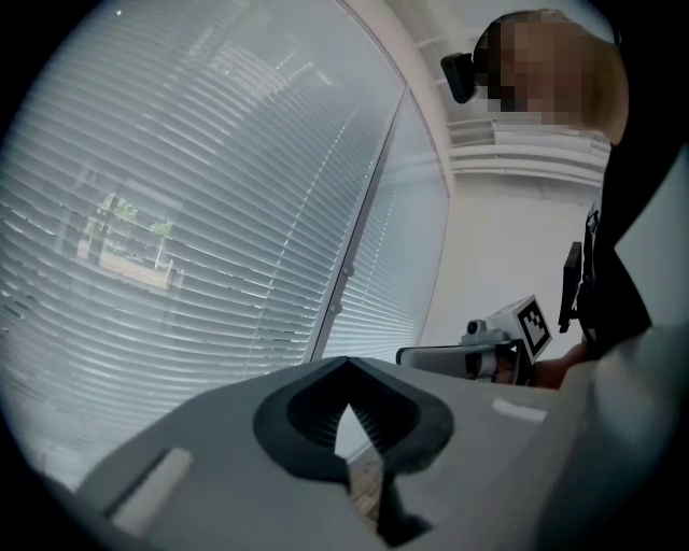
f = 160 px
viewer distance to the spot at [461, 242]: 52.4 inches
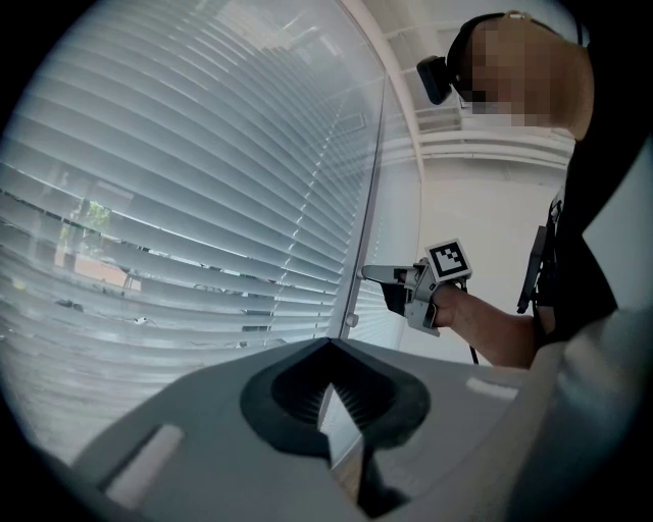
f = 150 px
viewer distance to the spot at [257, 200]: 7.0 inches
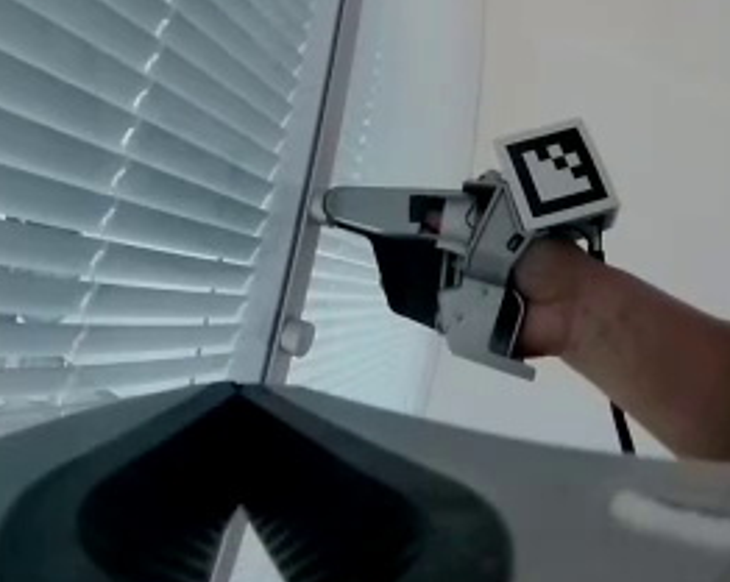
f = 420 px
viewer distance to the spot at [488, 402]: 54.4 inches
